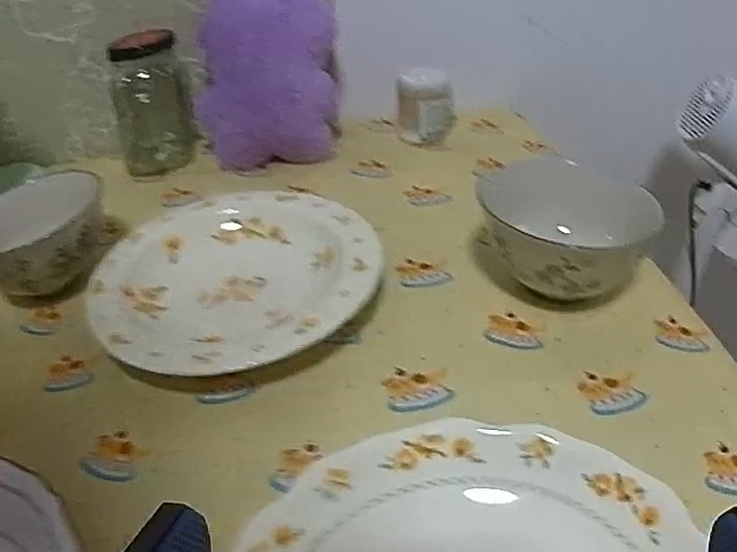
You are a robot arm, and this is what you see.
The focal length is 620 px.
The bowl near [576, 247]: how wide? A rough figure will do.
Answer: 11cm
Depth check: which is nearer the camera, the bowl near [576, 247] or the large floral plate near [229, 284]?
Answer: the bowl
